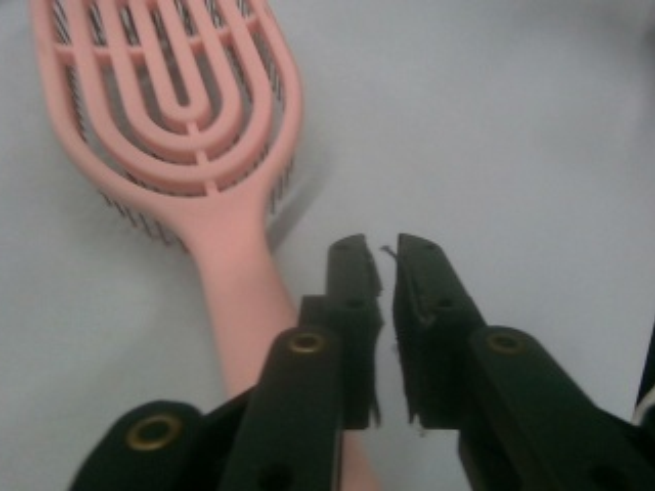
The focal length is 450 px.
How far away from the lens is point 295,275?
6.05 inches

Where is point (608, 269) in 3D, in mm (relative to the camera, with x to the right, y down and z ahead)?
(121, 10, 186)

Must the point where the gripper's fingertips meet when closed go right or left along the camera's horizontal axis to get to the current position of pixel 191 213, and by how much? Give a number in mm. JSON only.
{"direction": "left", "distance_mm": 51}

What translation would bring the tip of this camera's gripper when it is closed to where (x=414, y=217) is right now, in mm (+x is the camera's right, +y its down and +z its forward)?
(22, -19, 63)

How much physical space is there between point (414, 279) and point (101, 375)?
0.095 m

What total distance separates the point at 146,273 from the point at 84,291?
0.059ft

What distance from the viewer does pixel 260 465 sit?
49 millimetres

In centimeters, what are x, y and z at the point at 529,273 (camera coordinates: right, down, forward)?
(8.1, 1.1, 17.6)

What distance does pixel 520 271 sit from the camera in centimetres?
17.5

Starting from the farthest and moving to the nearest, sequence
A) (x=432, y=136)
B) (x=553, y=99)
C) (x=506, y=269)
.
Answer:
(x=553, y=99) → (x=432, y=136) → (x=506, y=269)

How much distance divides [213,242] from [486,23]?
219mm

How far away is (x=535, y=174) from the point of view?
0.203 m

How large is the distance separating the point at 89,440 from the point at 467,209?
0.505 ft

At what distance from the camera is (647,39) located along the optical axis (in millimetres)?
284

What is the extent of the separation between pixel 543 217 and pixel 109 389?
177 mm

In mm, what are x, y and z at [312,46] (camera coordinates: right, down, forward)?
(-7, -95, 212)

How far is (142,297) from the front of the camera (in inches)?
5.47

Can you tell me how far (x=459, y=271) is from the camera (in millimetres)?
169

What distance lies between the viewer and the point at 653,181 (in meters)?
0.220

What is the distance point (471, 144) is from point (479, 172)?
16mm

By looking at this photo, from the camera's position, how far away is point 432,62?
8.90 inches

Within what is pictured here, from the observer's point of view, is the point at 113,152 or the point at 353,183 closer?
the point at 113,152

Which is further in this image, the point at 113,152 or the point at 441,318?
the point at 113,152

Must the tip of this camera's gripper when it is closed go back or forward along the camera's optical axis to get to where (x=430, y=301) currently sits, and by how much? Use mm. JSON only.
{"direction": "back", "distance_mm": 35}

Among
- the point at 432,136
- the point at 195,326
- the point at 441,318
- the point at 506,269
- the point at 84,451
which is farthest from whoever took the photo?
the point at 432,136

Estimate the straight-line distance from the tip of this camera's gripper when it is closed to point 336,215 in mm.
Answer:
59

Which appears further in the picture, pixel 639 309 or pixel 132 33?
pixel 639 309
